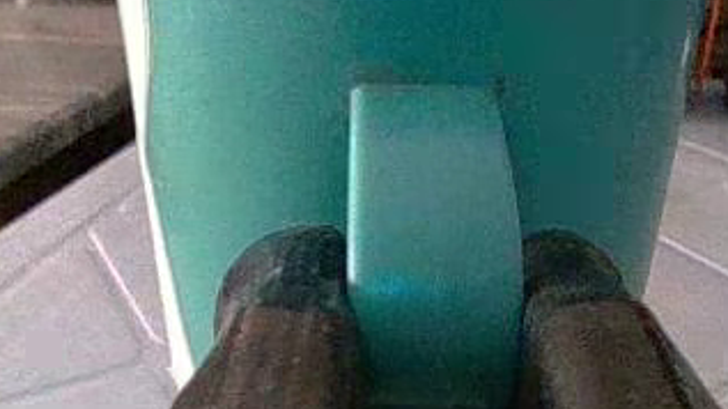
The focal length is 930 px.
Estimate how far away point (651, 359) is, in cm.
7.0
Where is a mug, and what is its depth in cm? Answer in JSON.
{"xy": [426, 60], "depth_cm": 9.6}
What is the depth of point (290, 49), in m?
0.10
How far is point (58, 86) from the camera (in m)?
0.54
